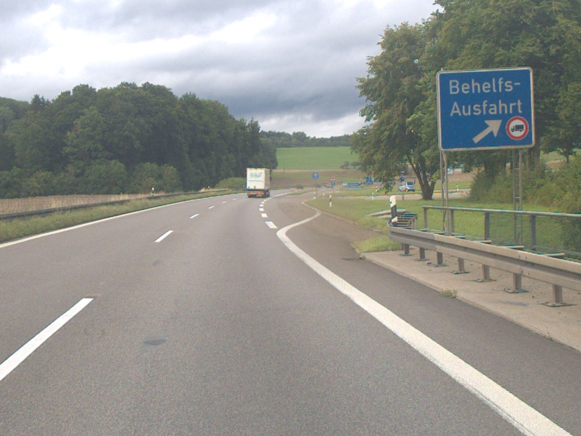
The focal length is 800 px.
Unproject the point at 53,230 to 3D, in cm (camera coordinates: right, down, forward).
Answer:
(-811, 42, 2688)

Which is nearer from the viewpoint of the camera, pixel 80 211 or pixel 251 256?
pixel 251 256

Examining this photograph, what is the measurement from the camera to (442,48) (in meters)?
56.7

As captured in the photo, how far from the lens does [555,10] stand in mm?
43215

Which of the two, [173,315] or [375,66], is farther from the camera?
[375,66]

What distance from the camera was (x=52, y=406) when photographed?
5.51m

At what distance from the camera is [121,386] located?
6.12m

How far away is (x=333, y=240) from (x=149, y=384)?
17919mm

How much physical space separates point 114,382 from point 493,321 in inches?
193

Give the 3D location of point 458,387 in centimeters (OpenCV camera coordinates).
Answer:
(129, 124, 632)

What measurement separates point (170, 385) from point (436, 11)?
55438 mm

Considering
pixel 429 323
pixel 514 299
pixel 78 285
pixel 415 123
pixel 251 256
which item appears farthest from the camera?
pixel 415 123

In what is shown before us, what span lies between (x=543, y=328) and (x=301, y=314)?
2.81 m

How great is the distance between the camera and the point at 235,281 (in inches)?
526

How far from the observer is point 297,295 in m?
11.7

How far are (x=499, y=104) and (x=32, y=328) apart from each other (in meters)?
15.9

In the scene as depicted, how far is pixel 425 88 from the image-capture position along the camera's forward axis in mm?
63161

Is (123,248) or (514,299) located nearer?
(514,299)

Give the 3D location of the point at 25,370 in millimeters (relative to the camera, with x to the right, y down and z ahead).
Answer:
(-2187, 1204, 6519)

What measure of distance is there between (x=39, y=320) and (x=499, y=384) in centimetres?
519

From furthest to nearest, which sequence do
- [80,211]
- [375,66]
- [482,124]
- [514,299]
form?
[375,66] → [80,211] → [482,124] → [514,299]

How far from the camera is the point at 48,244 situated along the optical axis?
20772mm

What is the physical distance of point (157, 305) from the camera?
10.4 m
